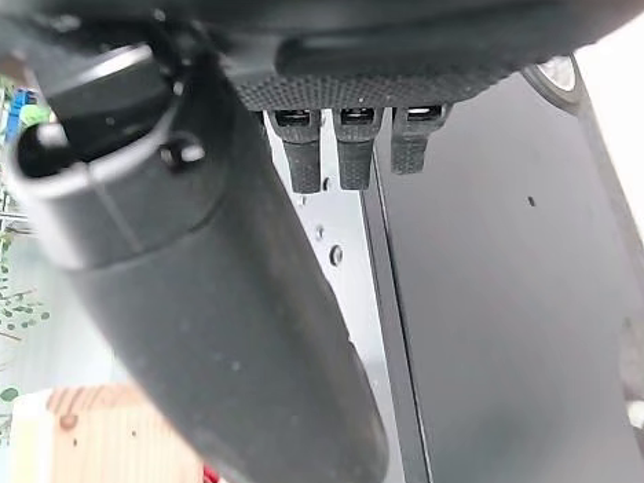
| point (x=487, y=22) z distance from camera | 5.1 cm. |
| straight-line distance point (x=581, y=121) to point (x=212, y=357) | 58.4 cm. |
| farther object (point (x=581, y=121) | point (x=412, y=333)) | Point (x=581, y=121). |
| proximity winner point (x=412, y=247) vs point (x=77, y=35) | Point (x=77, y=35). |
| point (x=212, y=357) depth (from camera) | 6.5 cm. |
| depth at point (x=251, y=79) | 6.4 cm. |
